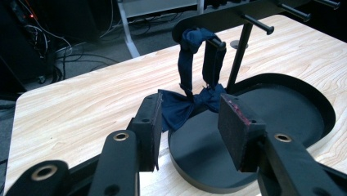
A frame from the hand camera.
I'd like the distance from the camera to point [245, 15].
19.5 centimetres
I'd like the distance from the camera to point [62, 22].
149.2 centimetres
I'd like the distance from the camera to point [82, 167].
6.2 centimetres
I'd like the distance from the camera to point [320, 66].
41.7 centimetres
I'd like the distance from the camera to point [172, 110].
21.4 centimetres
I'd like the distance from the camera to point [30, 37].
133.7 centimetres
